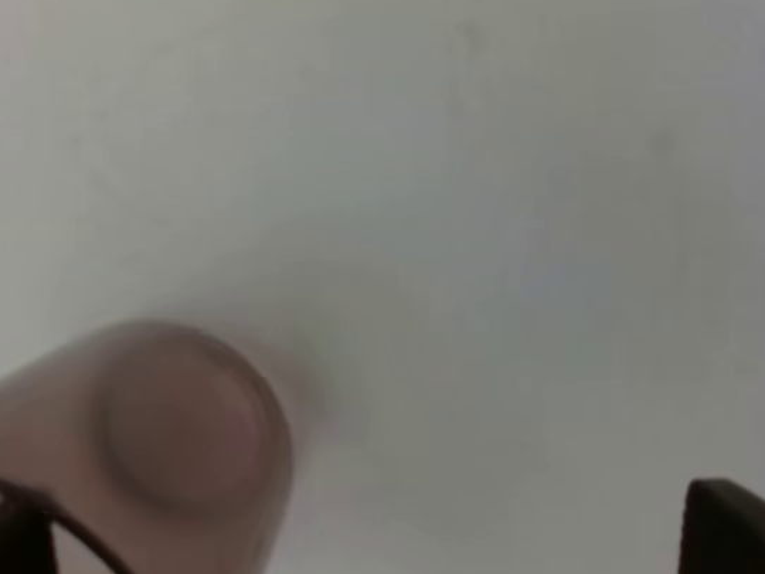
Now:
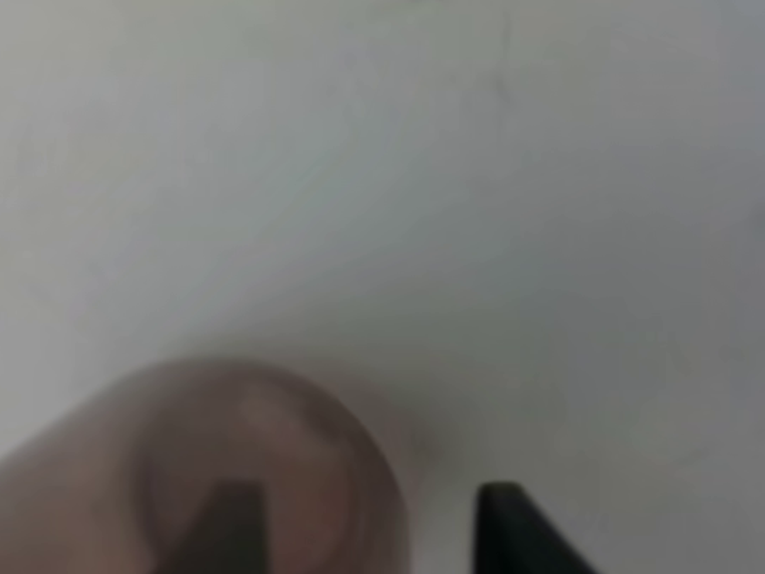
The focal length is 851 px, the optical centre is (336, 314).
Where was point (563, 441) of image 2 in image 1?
[504, 309]
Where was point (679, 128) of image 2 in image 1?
[600, 67]
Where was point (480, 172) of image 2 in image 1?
[450, 95]
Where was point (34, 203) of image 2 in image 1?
[99, 107]
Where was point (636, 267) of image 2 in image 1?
[564, 173]
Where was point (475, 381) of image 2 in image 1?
[439, 261]
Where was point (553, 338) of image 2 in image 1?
[500, 227]
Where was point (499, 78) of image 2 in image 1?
[467, 22]
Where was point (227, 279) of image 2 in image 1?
[250, 174]
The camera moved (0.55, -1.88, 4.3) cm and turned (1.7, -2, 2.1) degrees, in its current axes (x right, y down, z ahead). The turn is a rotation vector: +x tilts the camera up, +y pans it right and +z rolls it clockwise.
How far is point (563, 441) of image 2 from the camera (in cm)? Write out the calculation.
Match in image 1: (504, 309)
Lens distortion: small
Without the rotation = (504, 309) rotated by (-1.7, 2, -2.1) degrees = (535, 328)
Disparity in y = 328 − 441 = -113 px
Pixels from centre = 328 − 314 = 14 px
Depth = (focal length × move down − pixels from centre × move ahead) ÷ disparity = (851 × (-1.88) − 14 × 4.3) ÷ (-113) = (-1599.88 − 60.2) ÷ (-113) = -1660.08 ÷ (-113) = 14.7 cm
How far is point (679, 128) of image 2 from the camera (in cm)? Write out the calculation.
Match in image 1: (600, 67)
Lens distortion: small
Without the rotation = (600, 67) rotated by (-1.7, 2, -2.1) degrees = (622, 81)
Disparity in x = 622 − 679 = -57 px
Pixels from centre = 622 − 336 = 286 px
Depth = (focal length × move right − pixels from centre × move ahead) ÷ disparity = (851 × 0.55 − 286 × 4.3) ÷ (-57) = (468.05 − 1229.8) ÷ (-57) = -761.75 ÷ (-57) = 13.4 cm
